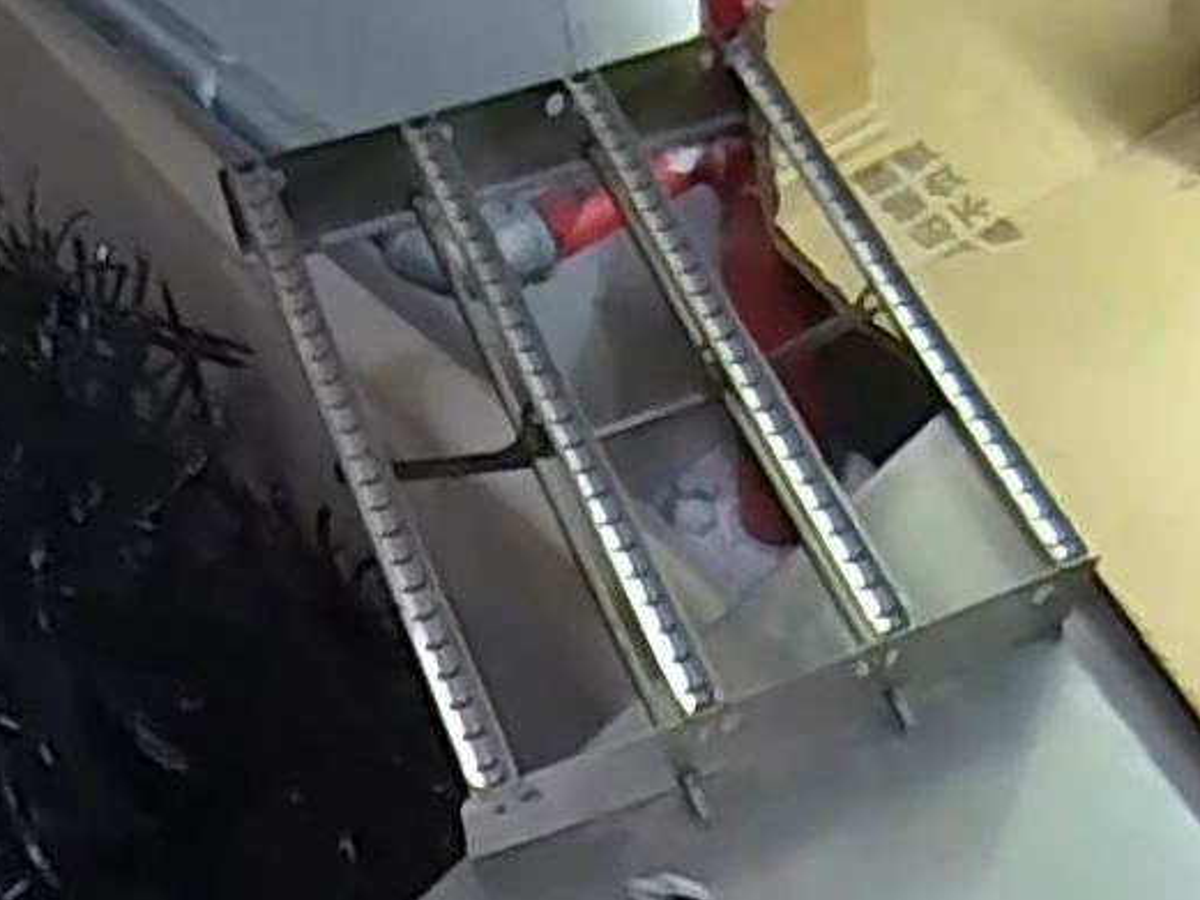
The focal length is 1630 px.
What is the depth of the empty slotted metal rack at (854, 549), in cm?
67.0
